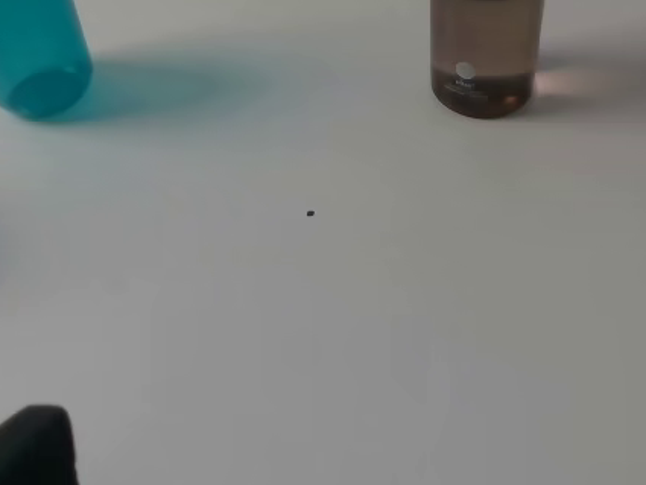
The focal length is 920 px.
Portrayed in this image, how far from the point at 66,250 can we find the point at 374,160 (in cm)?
17.2

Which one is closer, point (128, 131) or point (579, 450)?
point (579, 450)

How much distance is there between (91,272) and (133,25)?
20.4 centimetres

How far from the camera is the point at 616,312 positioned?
0.438m

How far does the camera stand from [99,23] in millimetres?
614

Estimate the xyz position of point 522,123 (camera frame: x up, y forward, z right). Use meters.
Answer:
(0.069, 0.534, 0.117)

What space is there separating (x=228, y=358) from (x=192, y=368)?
0.017 m

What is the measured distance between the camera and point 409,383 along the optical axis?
1.378 ft

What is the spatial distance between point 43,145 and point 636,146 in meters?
0.339

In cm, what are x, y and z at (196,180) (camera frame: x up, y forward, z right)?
(3.5, 52.2, -7.0)

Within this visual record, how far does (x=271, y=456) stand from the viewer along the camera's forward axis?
1.317 feet

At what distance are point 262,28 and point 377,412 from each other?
0.297 m

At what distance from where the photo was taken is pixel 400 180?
1.677 feet

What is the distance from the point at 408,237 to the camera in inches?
18.97

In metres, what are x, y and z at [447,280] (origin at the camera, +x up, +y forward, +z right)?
(-0.019, 0.459, 0.062)

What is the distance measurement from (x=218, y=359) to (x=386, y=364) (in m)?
0.079

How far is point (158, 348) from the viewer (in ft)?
1.464

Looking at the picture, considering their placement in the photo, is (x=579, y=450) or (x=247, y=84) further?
(x=247, y=84)

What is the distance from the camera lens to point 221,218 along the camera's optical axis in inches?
19.75

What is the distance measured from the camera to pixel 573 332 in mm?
432
